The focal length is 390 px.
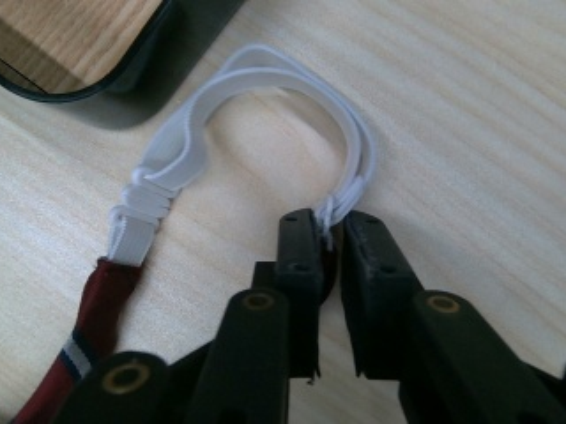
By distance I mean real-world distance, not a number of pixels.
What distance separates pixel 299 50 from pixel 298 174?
37mm

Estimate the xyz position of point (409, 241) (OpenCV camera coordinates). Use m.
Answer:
(0.038, 0.009, 0.113)

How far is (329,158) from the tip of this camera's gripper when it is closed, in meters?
0.02

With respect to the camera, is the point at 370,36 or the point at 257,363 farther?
the point at 370,36

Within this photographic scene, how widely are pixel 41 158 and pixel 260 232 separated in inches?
2.73

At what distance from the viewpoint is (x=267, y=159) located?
0.12 meters

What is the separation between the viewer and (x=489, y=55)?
115 mm

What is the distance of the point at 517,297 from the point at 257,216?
81mm

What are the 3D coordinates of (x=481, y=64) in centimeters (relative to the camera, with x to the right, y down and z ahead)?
(6.0, -4.5, 11.5)

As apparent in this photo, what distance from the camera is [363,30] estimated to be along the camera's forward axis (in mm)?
115

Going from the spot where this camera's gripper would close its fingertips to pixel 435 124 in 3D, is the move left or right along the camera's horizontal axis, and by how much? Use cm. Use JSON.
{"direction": "right", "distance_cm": 3.5}

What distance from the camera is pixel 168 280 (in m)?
0.11

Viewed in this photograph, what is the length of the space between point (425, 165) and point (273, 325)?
0.08 m

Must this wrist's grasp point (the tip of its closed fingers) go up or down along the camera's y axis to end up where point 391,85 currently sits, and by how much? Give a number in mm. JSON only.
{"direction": "up", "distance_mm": 45}

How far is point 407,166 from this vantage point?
114 millimetres

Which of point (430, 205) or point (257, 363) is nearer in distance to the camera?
point (257, 363)

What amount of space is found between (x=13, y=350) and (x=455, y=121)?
0.486 feet

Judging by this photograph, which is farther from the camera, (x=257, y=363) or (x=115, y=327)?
(x=115, y=327)

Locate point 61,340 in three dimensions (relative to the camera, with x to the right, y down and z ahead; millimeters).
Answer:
(-65, 38, 114)

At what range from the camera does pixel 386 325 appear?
0.07 metres

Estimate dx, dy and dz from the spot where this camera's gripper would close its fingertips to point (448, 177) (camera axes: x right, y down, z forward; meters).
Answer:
(0.039, -0.017, 0.002)

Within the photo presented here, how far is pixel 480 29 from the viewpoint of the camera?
115mm

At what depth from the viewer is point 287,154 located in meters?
0.12

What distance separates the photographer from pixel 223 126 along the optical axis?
0.378 feet

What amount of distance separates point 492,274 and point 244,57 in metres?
0.10
